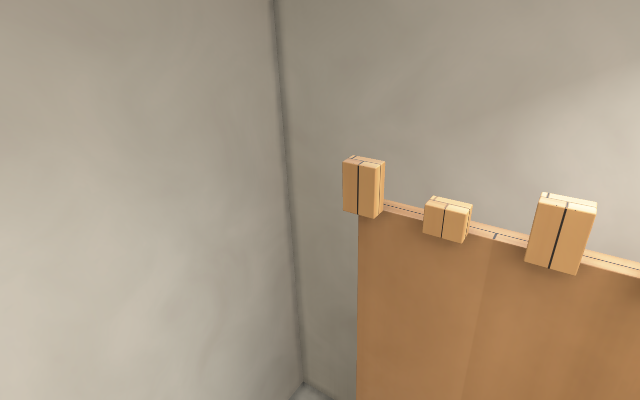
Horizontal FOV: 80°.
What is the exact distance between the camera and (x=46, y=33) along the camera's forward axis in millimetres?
781

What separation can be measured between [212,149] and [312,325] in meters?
1.065

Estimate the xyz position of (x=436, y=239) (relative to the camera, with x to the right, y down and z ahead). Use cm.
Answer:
(18.7, 6.3, 61.4)

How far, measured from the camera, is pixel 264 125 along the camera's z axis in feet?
4.554

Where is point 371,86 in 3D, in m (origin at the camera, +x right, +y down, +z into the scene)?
(0.162, -0.356, 1.203)

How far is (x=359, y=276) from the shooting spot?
745 mm

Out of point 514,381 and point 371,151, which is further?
point 371,151

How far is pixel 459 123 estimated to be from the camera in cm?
109.5

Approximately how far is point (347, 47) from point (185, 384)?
1.270 meters

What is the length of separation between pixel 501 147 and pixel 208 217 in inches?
36.03

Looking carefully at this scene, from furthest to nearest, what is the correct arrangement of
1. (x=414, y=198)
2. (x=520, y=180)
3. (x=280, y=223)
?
(x=280, y=223) → (x=414, y=198) → (x=520, y=180)

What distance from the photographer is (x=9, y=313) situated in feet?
2.763

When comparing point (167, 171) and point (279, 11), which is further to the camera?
point (279, 11)

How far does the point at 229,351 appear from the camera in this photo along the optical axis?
1.521 metres

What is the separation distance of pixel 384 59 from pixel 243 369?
1343 mm

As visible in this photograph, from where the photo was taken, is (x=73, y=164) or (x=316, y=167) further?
(x=316, y=167)

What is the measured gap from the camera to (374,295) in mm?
742

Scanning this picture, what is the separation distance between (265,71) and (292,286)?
38.54 inches

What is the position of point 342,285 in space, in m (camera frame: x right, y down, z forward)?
(0.096, 0.366, 1.642)

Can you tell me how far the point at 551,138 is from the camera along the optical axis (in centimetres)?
98.0

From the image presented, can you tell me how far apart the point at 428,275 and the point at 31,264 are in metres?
0.854

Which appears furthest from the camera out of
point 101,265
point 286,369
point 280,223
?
point 286,369

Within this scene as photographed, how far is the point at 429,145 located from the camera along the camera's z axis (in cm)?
117.2
